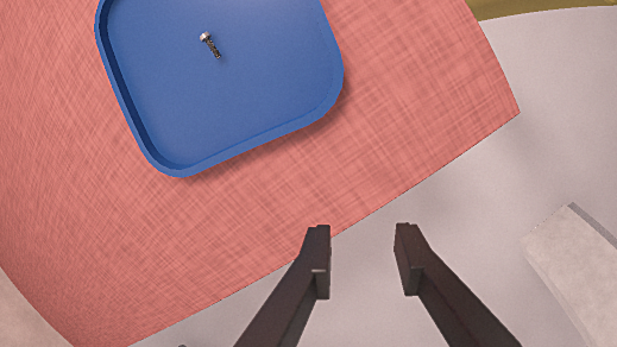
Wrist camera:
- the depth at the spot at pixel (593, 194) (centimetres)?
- From the viewpoint of this photo, the spot at pixel (593, 194) is 94.5 centimetres away.
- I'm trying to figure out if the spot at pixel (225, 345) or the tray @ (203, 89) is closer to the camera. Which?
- Comparing the spot at pixel (225, 345) and the tray @ (203, 89), the smaller distance from the camera belongs to the tray @ (203, 89).
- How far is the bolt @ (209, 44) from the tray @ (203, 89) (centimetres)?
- distance from the bolt @ (209, 44) to the tray @ (203, 89) is roughly 3.9 centimetres
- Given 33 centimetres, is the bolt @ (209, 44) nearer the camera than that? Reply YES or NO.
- YES
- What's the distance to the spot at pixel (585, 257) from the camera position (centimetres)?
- The spot at pixel (585, 257) appears at a camera distance of 71.5 centimetres.
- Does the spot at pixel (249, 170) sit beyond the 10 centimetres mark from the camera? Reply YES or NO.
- YES
